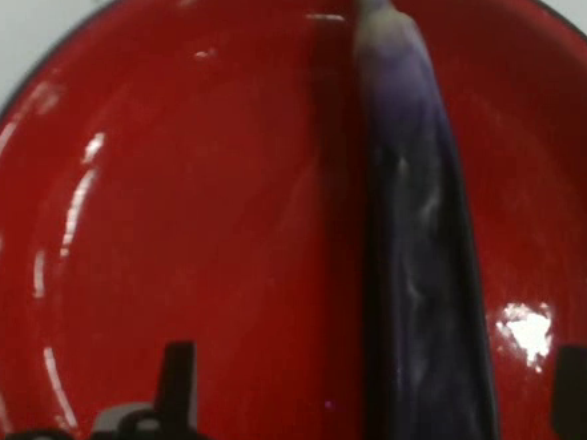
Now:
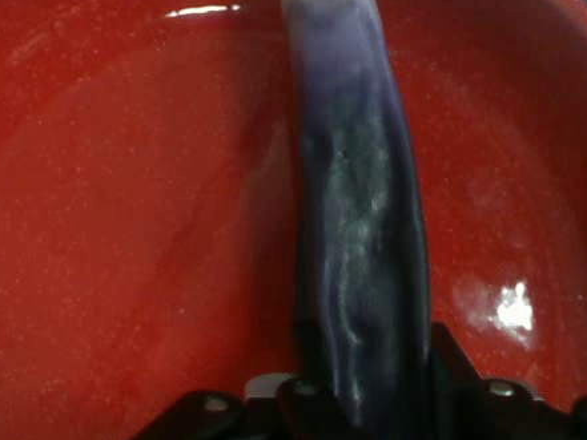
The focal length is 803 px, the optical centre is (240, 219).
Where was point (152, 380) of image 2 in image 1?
[251, 319]
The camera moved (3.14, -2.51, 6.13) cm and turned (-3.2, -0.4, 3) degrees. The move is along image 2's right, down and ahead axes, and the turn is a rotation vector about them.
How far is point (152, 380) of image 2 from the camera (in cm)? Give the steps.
Same point in image 1: (251, 319)
Lens distortion: small
Without the rotation = (251, 319) rotated by (3.2, 0.4, -3) degrees = (261, 273)
Disparity in x = 261 - 152 = 109 px
Pixels from centre = 261 - 240 = 21 px
Depth = (focal length × move right - pixels from centre × move ahead) / disparity = (803 × 3.14 - 21 × 6.13) / 109 = (2521.42 - 128.73) / 109 = 2392.69 / 109 = 22.0 cm
